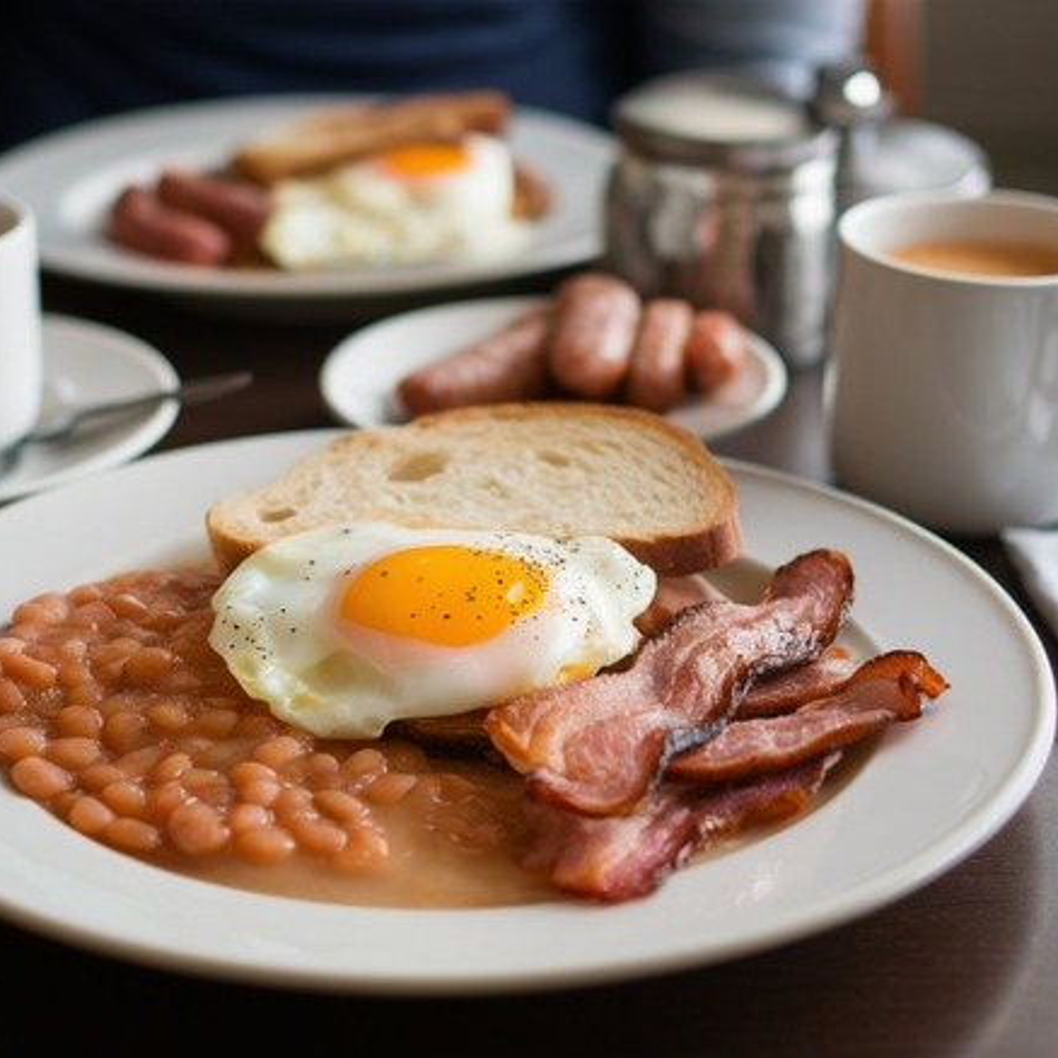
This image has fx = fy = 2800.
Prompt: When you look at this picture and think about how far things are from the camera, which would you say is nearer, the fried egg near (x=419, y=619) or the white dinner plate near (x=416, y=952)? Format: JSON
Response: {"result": "white dinner plate"}

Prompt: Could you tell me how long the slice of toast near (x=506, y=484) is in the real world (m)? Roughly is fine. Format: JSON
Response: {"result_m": 0.14}

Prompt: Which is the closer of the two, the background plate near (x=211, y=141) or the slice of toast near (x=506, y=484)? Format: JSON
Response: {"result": "slice of toast"}

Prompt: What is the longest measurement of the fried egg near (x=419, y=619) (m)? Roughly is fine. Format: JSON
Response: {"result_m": 0.10}

